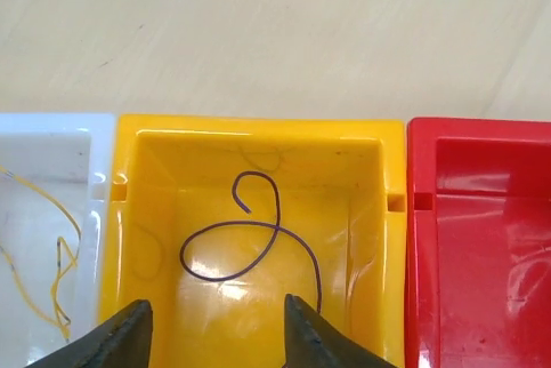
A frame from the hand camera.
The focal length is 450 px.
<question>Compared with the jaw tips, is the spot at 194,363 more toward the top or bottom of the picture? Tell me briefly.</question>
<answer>The spot at 194,363 is nearer the bottom of the picture than the jaw tips.</answer>
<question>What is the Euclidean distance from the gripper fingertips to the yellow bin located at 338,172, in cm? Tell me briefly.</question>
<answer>10.7cm from the fingertips.</answer>
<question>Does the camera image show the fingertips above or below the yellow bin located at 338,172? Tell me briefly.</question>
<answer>The fingertips appear below the yellow bin located at 338,172 in the camera image.</answer>
